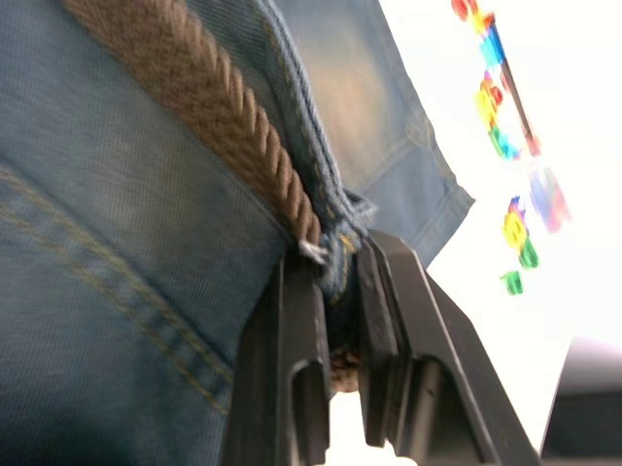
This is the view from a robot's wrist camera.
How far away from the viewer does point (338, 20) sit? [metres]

0.224 m

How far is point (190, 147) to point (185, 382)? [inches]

2.3 in

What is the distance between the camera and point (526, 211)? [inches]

16.0 in

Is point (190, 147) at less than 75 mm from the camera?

nope

